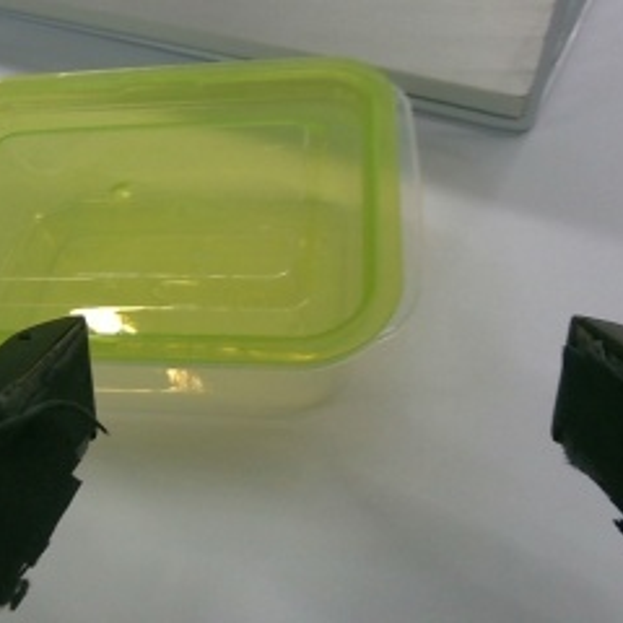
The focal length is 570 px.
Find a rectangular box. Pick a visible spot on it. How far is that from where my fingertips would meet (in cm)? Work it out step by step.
Where the fingertips would meet: at (318, 343), depth ≈ 11.2 cm
Rectangular box: at (128, 234), depth ≈ 21.3 cm
Forward = object depth - fingertip depth = 21.3 - 11.2 = 10.1 cm
Right of the fingertips ≈ -6.4 cm
Down from the fingertips ≈ -3.5 cm
Total distance = sqrt(forward^2 + right^2 + down^2) = sqrt(10.1^2 + (-6.4)^2 + (-3.5)^2) = 12.5 cm
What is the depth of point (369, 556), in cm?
14.0
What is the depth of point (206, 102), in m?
0.182
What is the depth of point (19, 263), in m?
0.207
